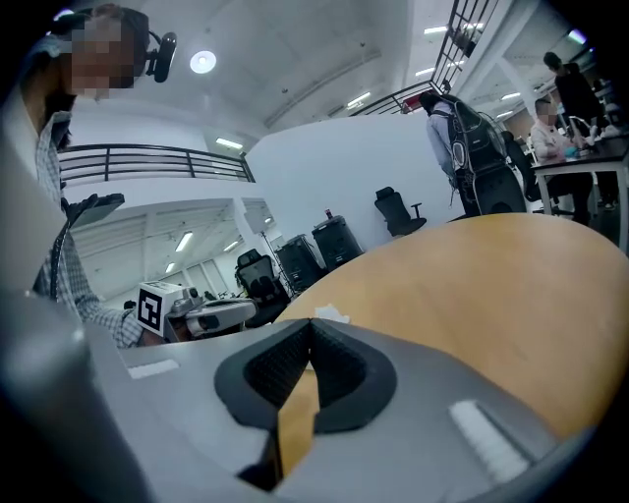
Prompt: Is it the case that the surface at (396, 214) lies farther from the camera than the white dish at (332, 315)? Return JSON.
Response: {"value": true}

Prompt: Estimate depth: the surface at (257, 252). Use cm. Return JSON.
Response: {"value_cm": 170}

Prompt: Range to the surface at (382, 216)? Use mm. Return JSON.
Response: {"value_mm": 2320}

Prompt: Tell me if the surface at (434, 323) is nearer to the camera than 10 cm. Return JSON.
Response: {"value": false}

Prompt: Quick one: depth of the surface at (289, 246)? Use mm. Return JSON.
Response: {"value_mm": 2340}

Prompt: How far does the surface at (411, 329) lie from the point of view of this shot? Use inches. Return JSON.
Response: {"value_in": 8}

